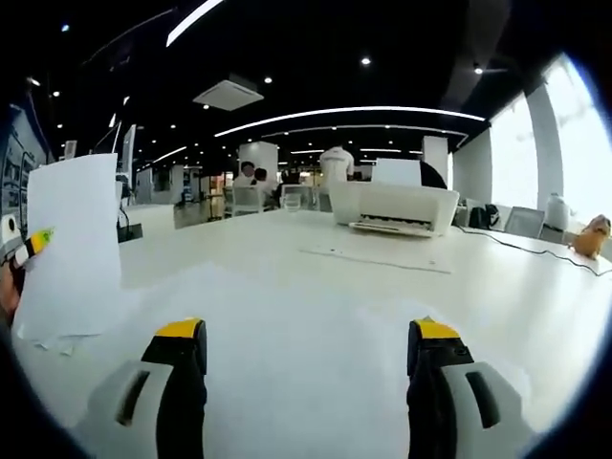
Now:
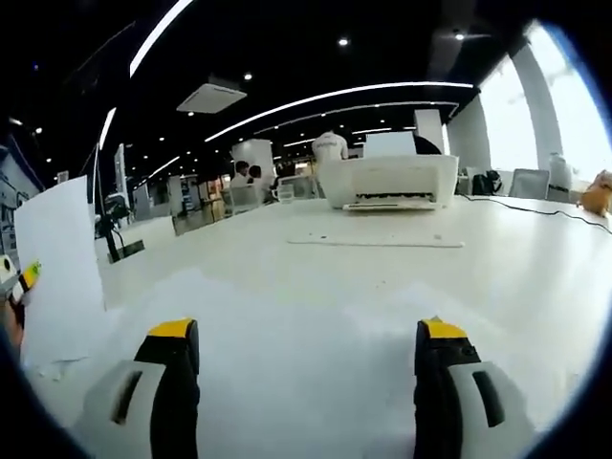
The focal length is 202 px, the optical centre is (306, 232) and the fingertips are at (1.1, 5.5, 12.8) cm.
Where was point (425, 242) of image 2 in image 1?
[421, 265]
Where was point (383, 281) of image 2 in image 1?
[382, 296]
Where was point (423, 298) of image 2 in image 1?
[416, 310]
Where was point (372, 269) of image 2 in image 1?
[374, 283]
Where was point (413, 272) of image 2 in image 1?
[409, 289]
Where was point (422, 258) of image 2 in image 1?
[417, 279]
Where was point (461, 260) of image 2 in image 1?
[453, 285]
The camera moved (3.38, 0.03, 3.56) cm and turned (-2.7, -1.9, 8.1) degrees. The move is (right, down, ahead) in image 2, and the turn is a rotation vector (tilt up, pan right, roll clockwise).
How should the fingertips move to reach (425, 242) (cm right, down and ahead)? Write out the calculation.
Same point in image 1: (421, 265)
Lens distortion: too large to triangulate
Depth ≈ 27.0 cm
Right of the camera ≈ 18.1 cm
Down from the camera ≈ 1.6 cm
Offset = (right, down, depth) - fingertips = (18.1, 1.6, 27.0) - (1.1, 5.5, 12.8) = (17.0, -3.9, 14.2) cm
If I closed now, would that point be between the fingertips? no
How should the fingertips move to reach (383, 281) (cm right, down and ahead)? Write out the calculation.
Same point in image 1: (382, 296)
Lens distortion: too large to triangulate
Depth ≈ 19.4 cm
Right of the camera ≈ 8.0 cm
Down from the camera ≈ 5.1 cm
Offset = (right, down, depth) - fingertips = (8.0, 5.1, 19.4) - (1.1, 5.5, 12.8) = (6.9, -0.4, 6.6) cm
If I closed now, would that point be between the fingertips? no
